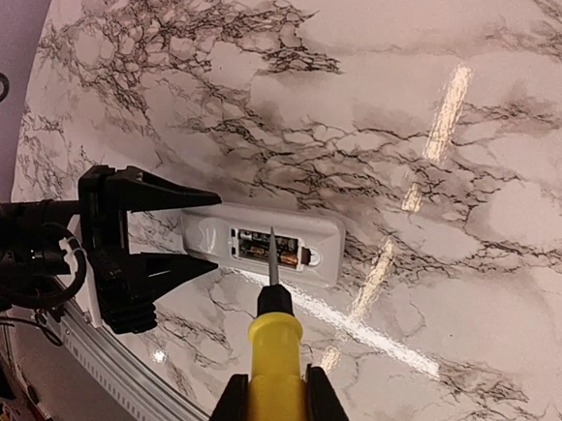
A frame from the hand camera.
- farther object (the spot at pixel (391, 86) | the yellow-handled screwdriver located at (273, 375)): spot at pixel (391, 86)
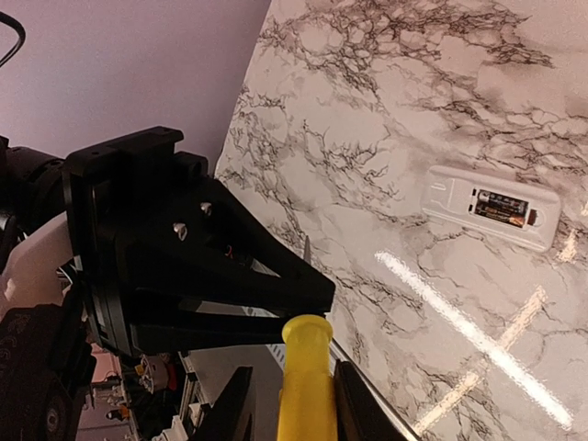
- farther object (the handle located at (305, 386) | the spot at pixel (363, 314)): spot at pixel (363, 314)
